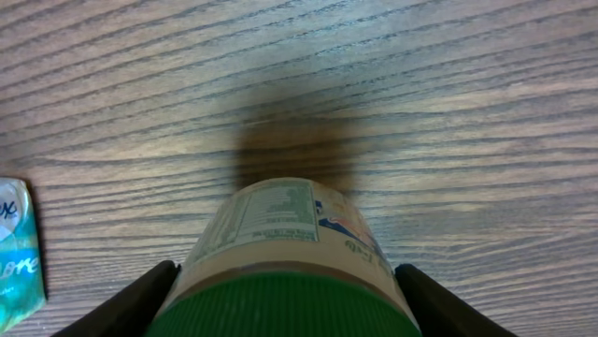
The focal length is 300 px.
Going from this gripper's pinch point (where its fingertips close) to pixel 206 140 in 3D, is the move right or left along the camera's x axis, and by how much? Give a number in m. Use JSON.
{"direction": "left", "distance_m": 0.042}

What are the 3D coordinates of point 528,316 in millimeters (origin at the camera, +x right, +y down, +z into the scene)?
(120, 77, 154)

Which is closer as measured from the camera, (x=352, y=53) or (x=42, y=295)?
(x=352, y=53)

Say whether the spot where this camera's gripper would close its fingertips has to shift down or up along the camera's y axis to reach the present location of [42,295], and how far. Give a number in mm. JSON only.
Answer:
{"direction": "down", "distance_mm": 35}

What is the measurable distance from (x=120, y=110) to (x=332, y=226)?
0.12m

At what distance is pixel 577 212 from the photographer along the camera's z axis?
141mm

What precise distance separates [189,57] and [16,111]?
0.301ft

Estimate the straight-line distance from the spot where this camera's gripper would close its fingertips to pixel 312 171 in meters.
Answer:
0.06

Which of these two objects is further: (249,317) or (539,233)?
(539,233)

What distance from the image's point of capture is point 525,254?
14.7 centimetres

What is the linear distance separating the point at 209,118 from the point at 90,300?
0.13 meters

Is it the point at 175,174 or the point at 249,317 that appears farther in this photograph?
the point at 175,174

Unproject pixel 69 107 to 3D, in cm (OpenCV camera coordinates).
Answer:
(-10.9, -2.9, 14.5)

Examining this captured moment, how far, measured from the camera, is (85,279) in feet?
0.54

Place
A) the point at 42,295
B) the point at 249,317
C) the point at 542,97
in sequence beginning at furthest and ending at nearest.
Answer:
the point at 42,295
the point at 542,97
the point at 249,317

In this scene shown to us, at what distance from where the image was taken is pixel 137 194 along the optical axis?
0.15 metres

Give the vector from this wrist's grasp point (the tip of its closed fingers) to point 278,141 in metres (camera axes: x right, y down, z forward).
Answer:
(-0.008, -0.047, 0.048)

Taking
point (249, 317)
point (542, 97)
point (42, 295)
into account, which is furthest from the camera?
point (42, 295)

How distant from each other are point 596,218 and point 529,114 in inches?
2.41

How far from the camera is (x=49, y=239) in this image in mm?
161

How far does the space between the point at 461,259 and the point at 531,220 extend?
37mm

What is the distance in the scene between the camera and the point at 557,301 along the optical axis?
5.98 inches

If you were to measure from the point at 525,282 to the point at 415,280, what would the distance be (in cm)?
11.1

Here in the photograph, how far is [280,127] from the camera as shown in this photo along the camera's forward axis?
141 mm

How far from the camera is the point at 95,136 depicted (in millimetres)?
147

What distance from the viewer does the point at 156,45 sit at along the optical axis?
136mm

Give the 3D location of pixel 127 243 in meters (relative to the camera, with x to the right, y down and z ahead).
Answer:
(-0.089, 0.040, 0.159)
